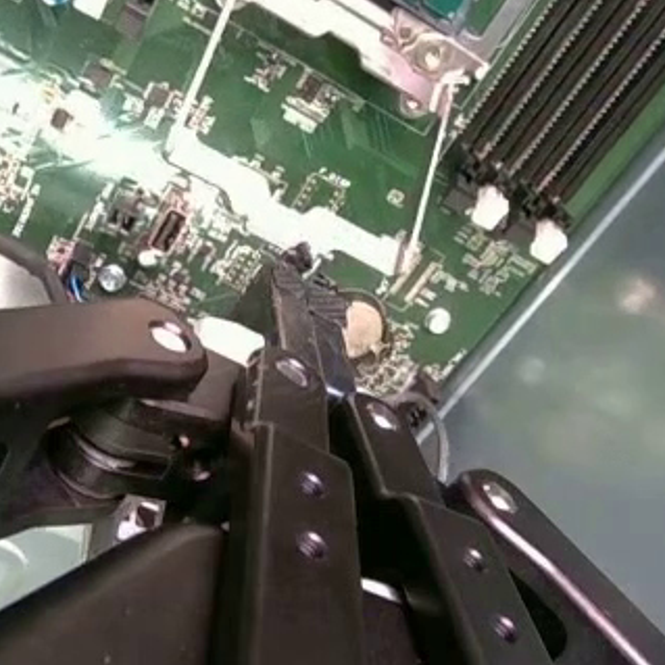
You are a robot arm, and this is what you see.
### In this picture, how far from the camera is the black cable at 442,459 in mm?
245

